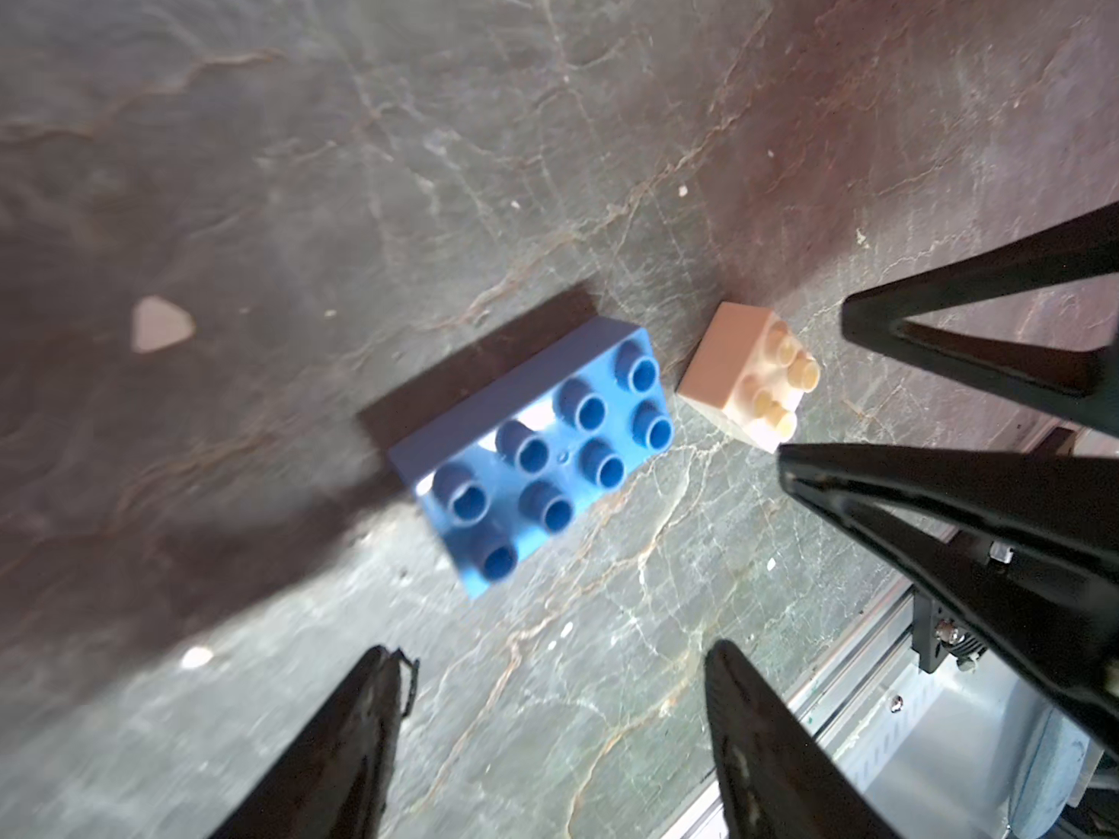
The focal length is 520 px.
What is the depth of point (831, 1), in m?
0.161
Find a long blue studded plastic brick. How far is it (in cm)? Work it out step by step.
Location: (513, 463)
Edge pixels: (432, 523), (658, 375)
Apparent size = √((658 − 432)² + (523 − 375)²) = 270 px
Physical size ≈ 6.1 cm
Depth = focal length × physical size ÷ apparent size = 520 × 6.1 ÷ 270 = 11.7 cm
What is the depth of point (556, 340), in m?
0.133
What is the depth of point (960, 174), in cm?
22.6
